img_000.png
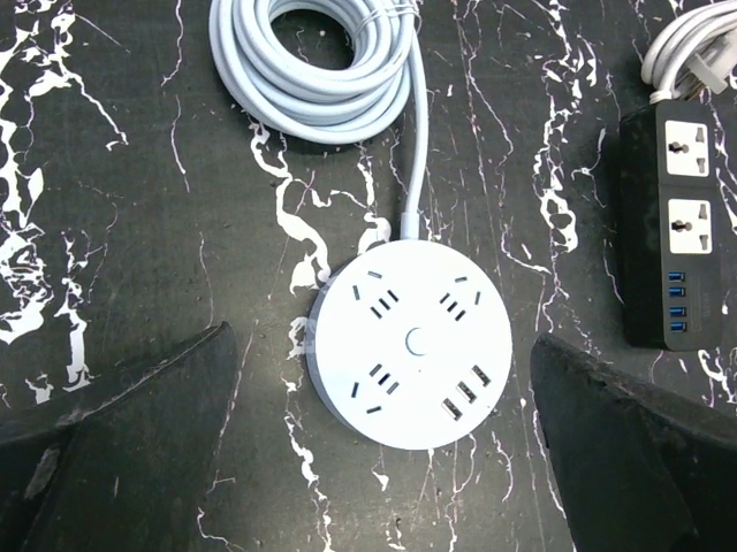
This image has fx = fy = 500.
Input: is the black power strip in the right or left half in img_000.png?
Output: right
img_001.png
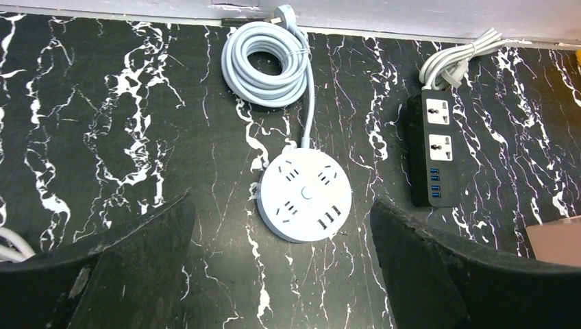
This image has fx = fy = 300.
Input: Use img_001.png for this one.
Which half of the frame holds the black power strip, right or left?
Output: right
